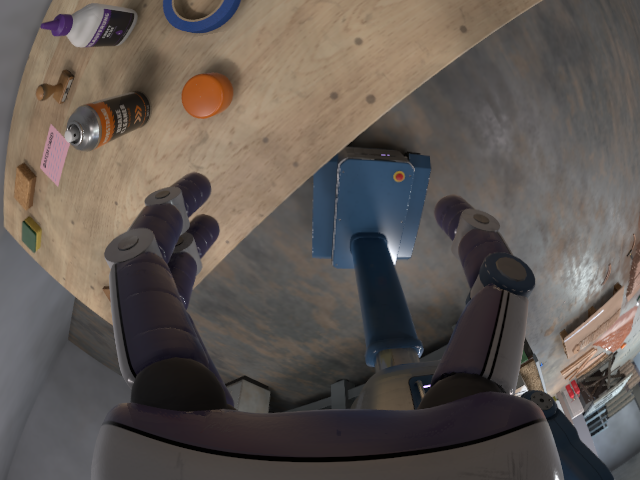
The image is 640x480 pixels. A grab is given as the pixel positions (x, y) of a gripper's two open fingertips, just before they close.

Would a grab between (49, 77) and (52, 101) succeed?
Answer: Yes

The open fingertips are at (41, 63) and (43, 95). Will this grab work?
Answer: No

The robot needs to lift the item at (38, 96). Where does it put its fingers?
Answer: [[49, 72], [52, 106]]

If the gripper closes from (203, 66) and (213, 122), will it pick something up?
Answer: Yes

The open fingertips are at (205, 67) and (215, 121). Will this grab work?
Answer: Yes

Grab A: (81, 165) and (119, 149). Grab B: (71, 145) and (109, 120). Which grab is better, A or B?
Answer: B

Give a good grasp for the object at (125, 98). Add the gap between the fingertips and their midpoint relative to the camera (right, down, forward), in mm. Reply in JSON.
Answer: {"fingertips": [[81, 101], [90, 157]], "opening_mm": 76, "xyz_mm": [-296, -140, 239]}

